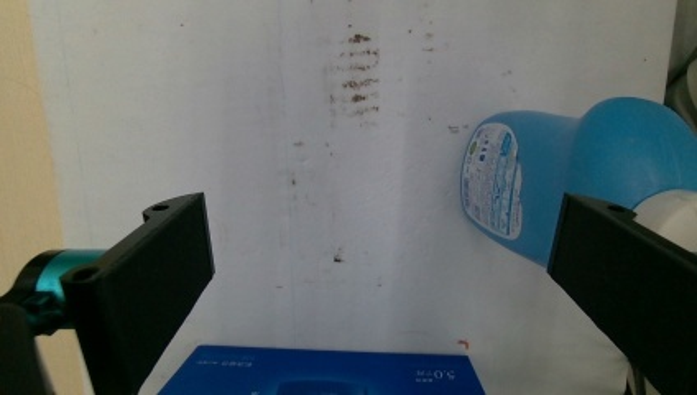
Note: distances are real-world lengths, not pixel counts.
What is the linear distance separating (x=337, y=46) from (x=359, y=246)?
6.40 inches

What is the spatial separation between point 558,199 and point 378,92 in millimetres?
172

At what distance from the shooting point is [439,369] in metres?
0.300

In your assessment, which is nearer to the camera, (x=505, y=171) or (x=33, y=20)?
(x=505, y=171)

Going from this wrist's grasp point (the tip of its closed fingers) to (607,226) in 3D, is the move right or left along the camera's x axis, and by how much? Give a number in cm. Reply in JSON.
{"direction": "right", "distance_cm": 4.9}

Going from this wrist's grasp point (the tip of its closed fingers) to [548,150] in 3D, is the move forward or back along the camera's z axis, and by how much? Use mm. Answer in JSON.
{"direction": "forward", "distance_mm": 48}

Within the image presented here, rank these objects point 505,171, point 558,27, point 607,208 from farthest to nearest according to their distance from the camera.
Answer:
point 558,27 > point 505,171 > point 607,208

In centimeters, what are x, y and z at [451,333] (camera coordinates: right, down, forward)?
(9.1, 12.1, 31.7)

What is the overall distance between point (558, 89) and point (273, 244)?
263mm

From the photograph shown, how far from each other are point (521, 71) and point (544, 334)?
0.743 ft

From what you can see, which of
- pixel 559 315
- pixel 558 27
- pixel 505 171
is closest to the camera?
pixel 505 171

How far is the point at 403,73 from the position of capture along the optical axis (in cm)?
28.1

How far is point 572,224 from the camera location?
9.1cm

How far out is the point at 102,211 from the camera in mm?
309

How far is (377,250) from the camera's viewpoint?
0.306 meters

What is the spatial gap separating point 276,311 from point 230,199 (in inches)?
4.23

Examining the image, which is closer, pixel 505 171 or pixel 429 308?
pixel 505 171

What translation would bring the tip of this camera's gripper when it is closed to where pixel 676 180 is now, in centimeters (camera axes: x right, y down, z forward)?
(10.2, -1.3, 0.7)

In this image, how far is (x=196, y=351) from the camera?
317mm

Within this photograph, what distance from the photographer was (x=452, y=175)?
29.3 centimetres

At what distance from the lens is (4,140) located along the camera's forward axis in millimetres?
302

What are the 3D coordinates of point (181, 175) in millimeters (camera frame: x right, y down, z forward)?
(-141, -19, 301)

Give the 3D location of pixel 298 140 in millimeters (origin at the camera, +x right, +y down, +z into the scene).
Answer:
(-41, -47, 293)

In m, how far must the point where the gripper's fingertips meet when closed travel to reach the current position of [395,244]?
0.196

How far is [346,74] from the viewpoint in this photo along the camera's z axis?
0.283 metres

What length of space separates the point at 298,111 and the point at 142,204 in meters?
0.158
